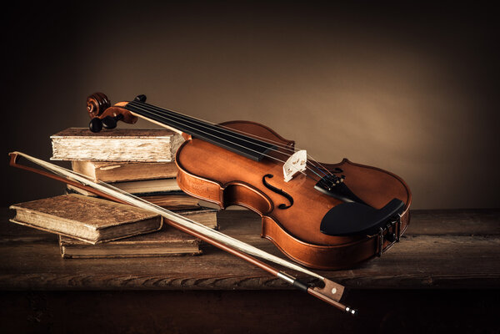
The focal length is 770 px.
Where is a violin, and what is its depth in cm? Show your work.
Pixel: (279, 185)
Edges: (87, 103), (399, 238)
Size in the image = √((399 − 87)² + (238 − 103)²) = 340 px
True size ≈ 55.1 cm
Depth = focal length × true size ÷ size in the image = 770 × 55.1 ÷ 340 = 124.8 cm
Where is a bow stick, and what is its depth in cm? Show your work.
Pixel: (194, 230)
Edges: (12, 152), (357, 312)
Size in the image = √((357 − 12)² + (312 − 152)²) = 380 px
True size ≈ 60.0 cm
Depth = focal length × true size ÷ size in the image = 770 × 60.0 ÷ 380 = 121.6 cm
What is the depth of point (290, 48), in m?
1.837
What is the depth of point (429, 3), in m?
1.792
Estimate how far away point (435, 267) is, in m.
1.196
